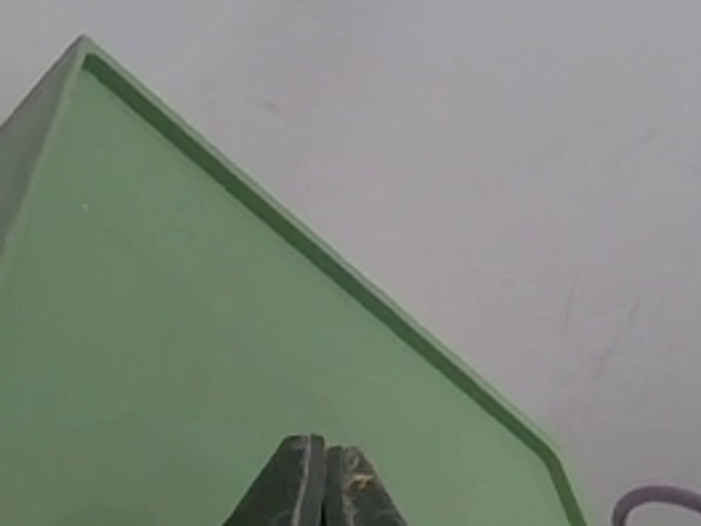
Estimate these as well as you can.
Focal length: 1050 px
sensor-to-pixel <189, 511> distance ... 152 mm.
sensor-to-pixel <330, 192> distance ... 685 mm.
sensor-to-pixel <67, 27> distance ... 645 mm.
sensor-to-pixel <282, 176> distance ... 681 mm.
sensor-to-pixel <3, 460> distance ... 128 mm.
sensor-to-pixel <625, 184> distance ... 683 mm.
